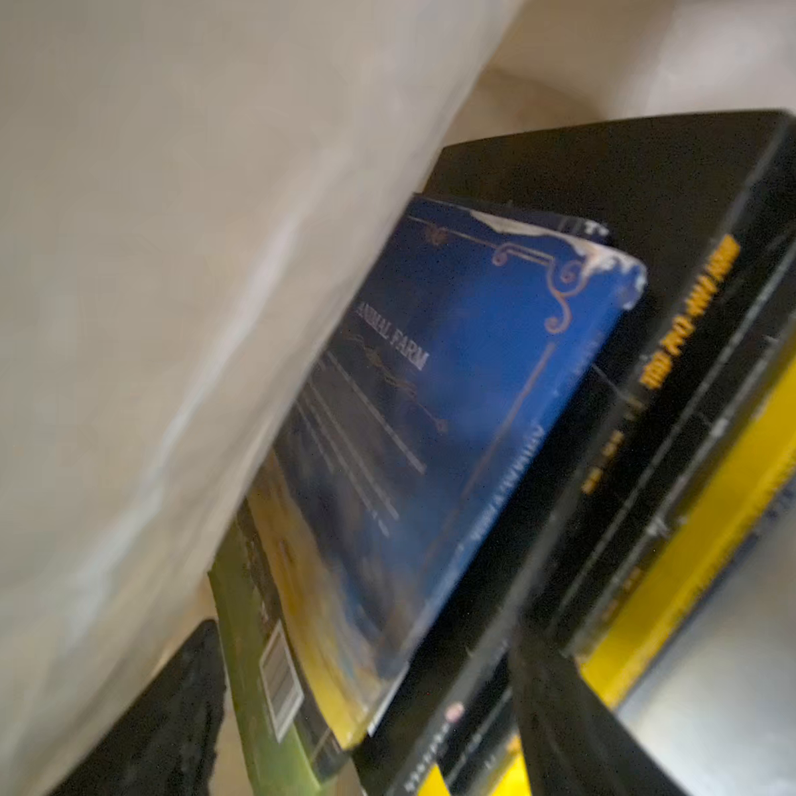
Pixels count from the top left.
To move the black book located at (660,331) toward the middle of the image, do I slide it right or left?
left

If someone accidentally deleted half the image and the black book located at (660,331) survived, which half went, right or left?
left

